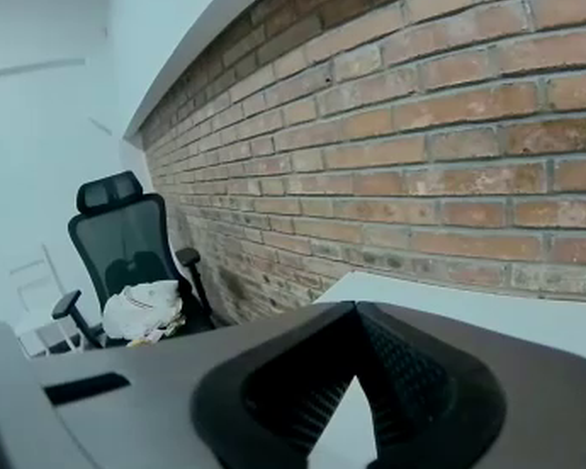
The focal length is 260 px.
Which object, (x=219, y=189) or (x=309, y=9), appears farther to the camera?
(x=219, y=189)

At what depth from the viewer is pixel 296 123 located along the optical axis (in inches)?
22.49

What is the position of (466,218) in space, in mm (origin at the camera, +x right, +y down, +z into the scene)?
(283, -16, 366)

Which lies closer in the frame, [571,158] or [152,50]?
[571,158]

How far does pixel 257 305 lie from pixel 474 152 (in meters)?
1.068

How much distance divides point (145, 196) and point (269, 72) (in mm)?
1085

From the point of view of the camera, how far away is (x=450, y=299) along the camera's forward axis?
16.42 inches

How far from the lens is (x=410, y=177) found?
16.27 inches

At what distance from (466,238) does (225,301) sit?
1.423 metres

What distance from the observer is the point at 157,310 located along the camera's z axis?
1174mm

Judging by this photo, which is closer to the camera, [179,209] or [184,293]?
[184,293]

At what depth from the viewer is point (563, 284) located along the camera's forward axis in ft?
0.914

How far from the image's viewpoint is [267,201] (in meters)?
0.789

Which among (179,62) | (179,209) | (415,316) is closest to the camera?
(415,316)

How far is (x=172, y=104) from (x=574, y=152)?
1.467 meters

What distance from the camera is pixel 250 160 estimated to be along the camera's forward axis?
779 millimetres

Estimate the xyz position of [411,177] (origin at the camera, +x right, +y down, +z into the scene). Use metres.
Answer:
(0.207, -0.095, 0.411)

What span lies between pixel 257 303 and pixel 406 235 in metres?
0.856

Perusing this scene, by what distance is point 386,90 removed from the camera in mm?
376

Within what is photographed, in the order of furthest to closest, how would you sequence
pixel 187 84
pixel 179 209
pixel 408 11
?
1. pixel 179 209
2. pixel 187 84
3. pixel 408 11

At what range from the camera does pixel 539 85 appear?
20.0cm

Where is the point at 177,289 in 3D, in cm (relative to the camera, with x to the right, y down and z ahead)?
(-58.6, 28.8, 134.5)

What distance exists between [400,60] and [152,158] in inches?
74.91
